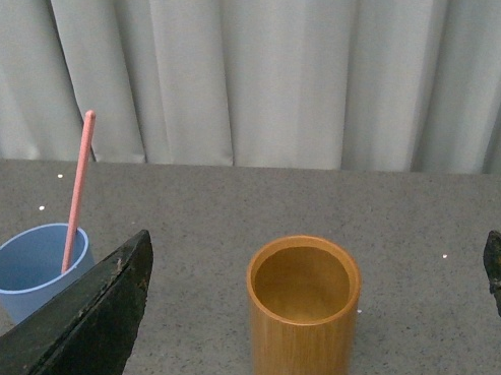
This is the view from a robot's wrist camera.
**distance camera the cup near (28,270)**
37.0 cm

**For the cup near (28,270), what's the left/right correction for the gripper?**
23.8 cm to the left

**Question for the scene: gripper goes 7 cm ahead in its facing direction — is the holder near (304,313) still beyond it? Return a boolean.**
true

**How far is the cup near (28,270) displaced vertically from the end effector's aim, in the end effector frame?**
21.2 cm down

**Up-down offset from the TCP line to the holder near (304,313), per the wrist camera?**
22.6 cm down

